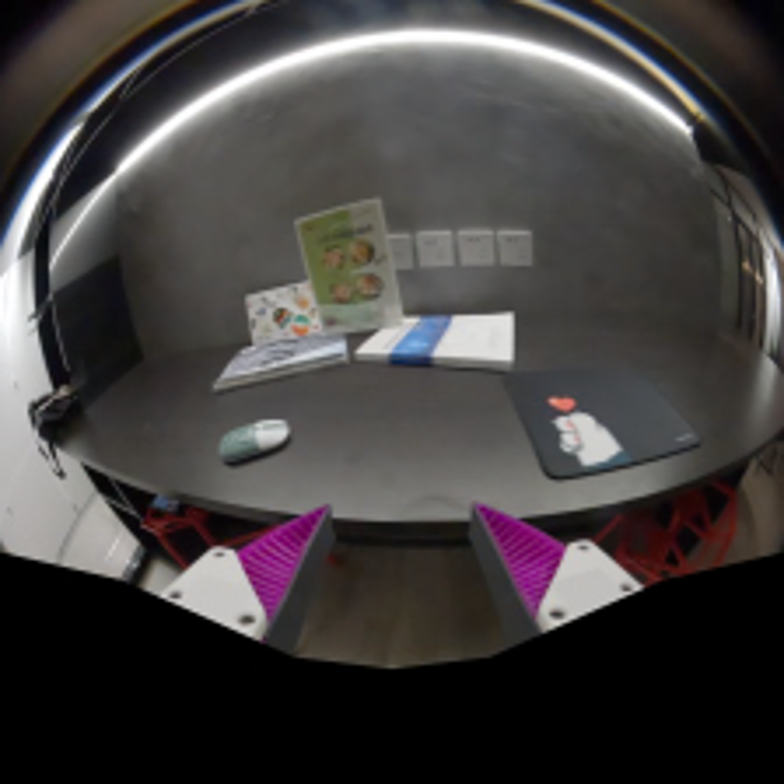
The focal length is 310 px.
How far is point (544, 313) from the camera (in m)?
0.731
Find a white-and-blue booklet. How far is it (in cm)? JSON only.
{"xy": [449, 341], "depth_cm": 59.3}
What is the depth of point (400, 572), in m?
1.174
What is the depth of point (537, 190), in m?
0.575
